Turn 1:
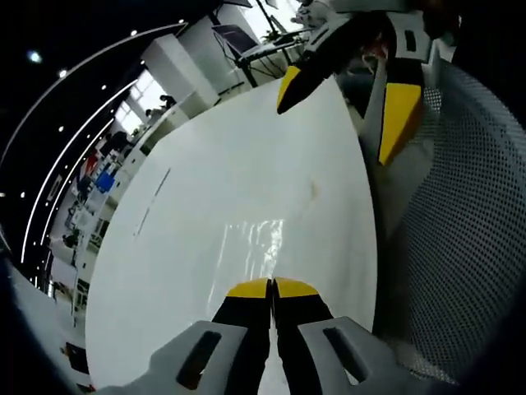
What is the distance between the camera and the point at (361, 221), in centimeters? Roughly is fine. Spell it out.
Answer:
Eighteen centimetres.
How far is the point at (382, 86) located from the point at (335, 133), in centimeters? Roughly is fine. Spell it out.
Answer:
Thirteen centimetres.
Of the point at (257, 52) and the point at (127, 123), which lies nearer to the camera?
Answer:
The point at (257, 52).
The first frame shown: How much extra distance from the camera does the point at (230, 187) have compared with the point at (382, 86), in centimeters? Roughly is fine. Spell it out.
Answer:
Sixteen centimetres.
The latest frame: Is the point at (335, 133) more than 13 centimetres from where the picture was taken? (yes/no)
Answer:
Yes.
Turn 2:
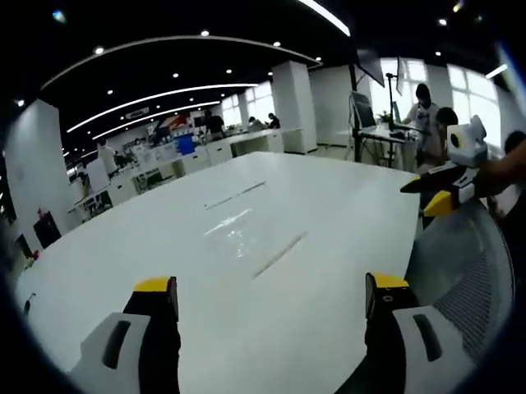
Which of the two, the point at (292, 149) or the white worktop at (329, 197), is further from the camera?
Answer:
The point at (292, 149).
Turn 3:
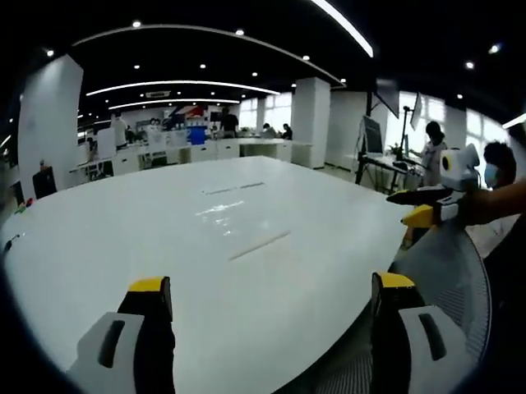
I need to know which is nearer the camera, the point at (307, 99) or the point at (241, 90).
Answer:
The point at (307, 99).
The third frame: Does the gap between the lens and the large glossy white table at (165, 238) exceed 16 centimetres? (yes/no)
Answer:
Yes.
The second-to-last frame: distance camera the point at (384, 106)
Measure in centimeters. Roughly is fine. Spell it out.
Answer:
Three hundred thirty centimetres.
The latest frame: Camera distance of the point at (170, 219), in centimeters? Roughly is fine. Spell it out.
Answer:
Forty-two centimetres.
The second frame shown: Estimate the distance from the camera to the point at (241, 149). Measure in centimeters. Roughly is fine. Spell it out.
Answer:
Three hundred seventy-seven centimetres.
